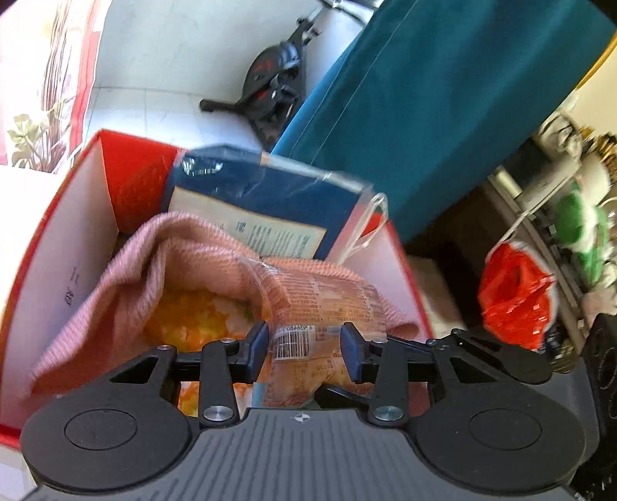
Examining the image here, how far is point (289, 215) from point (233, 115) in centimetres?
165.4

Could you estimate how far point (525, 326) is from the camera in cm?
33.4

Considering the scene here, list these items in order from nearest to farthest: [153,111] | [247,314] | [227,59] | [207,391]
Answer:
[207,391] < [247,314] < [153,111] < [227,59]

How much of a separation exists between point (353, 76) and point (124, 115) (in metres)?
1.399

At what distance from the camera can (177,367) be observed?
0.286 ft

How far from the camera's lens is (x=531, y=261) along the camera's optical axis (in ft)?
1.104

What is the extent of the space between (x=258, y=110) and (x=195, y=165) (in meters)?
1.419

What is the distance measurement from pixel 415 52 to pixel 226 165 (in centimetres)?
24.1

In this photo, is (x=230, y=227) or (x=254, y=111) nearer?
(x=230, y=227)

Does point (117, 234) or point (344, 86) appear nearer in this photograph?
point (117, 234)

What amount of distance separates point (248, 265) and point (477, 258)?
0.805 m

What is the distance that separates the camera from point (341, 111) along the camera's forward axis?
30.1 centimetres

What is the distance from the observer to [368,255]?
1.015ft

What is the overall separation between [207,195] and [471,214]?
0.761 metres

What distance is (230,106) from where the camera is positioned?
1.495 meters

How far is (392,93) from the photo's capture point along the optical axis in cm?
27.9

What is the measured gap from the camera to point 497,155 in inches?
12.72

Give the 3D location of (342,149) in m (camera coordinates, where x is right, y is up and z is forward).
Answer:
(0.049, 0.139, 0.343)

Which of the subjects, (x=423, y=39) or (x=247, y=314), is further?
(x=423, y=39)

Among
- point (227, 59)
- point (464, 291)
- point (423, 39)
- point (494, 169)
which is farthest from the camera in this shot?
point (227, 59)

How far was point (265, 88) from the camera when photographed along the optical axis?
4.320 ft

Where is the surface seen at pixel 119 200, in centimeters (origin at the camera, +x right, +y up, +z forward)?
(-17.1, 5.6, 22.6)

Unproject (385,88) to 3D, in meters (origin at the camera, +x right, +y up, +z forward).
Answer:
(0.093, 0.195, 0.275)
